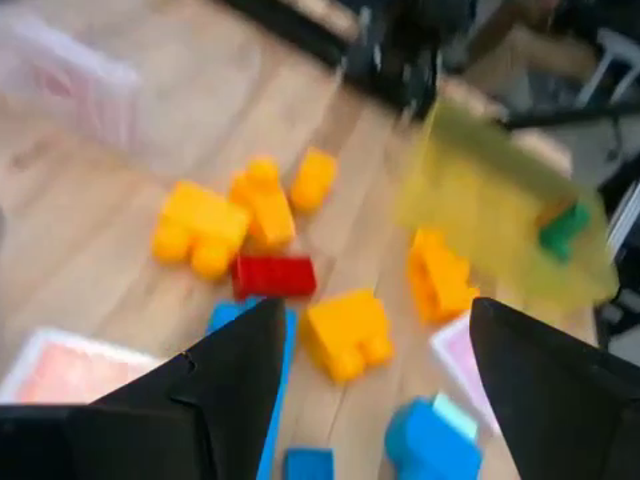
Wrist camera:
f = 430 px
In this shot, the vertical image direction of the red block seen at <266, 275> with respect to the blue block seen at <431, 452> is up.
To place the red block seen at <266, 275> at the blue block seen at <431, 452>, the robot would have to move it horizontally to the right in the image.
